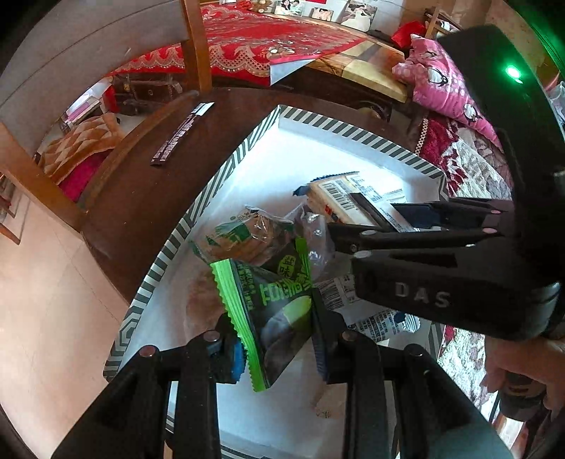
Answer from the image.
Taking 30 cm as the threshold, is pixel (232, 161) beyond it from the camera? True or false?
false
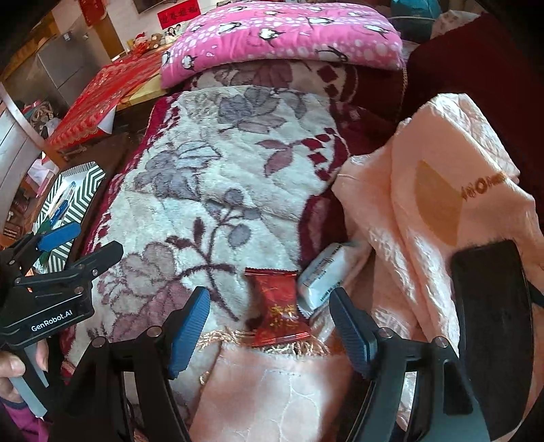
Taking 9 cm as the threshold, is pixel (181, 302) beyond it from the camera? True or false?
true
